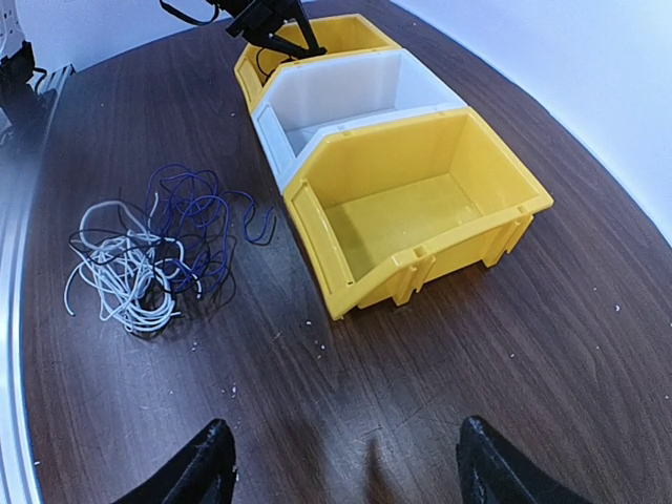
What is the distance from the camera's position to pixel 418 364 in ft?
0.815

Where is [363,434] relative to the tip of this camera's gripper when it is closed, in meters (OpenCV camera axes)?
(0.014, 0.071, 0.129)

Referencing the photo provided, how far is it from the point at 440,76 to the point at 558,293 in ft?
1.149

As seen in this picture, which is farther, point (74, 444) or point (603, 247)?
point (603, 247)

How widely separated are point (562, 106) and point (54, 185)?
713 millimetres

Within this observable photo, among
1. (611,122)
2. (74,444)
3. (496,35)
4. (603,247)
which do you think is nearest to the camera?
(74,444)

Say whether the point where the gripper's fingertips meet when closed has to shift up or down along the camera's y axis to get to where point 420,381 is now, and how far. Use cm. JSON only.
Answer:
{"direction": "down", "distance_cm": 4.0}

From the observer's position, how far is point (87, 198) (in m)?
0.331

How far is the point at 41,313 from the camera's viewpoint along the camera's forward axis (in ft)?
0.837

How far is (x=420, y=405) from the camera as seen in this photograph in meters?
0.232

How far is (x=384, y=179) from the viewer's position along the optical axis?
1.043 ft

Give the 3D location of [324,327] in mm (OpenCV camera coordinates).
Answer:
(-12, 58, 264)

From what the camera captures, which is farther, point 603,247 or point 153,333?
point 603,247

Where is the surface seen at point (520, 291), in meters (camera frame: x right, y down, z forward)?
(0.155, 0.036, 0.281)

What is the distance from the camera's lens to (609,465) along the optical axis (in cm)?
19.4

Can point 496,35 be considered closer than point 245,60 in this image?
No

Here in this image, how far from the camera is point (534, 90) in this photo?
46.5cm

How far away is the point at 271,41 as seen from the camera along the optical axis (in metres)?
0.319

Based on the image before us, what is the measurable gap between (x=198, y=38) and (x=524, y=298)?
660mm

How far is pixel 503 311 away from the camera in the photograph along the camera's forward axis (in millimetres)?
272

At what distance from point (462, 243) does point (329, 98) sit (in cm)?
23.4

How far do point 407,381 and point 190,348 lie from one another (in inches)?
6.49

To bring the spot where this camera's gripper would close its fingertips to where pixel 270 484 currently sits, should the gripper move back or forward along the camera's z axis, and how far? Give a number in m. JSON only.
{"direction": "forward", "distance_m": 0.108}

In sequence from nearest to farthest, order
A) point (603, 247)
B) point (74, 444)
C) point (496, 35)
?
point (74, 444), point (603, 247), point (496, 35)

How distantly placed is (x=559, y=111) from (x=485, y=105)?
0.133m

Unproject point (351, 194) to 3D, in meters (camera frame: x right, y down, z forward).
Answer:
(0.009, -0.049, 0.317)

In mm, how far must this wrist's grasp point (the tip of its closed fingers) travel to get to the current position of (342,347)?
164
